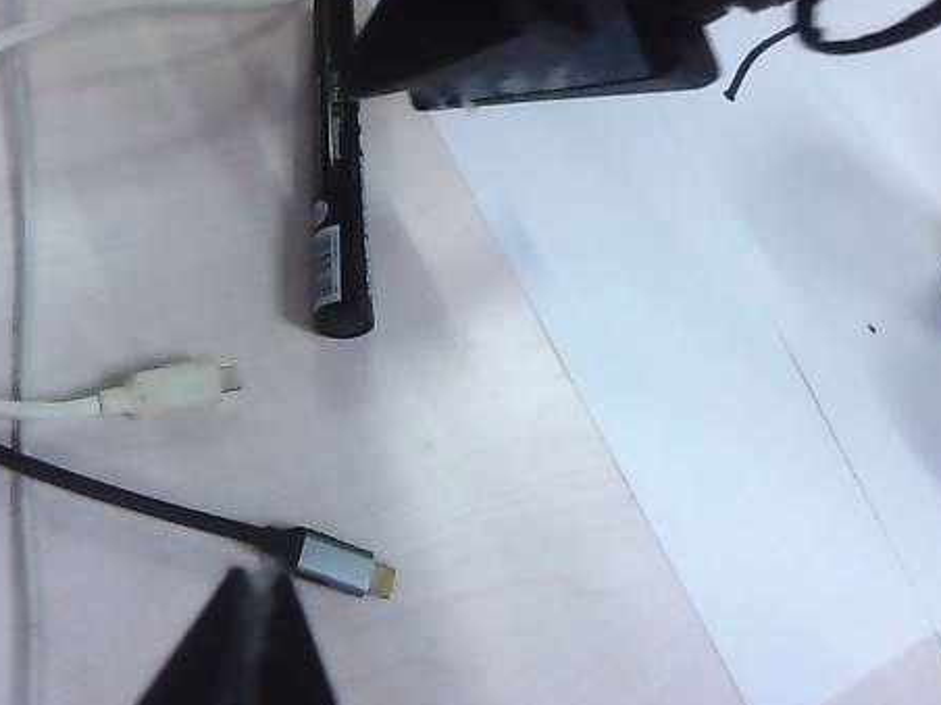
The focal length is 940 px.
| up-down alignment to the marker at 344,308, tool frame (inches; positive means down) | 3 |
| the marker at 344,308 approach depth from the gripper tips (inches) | 6 |
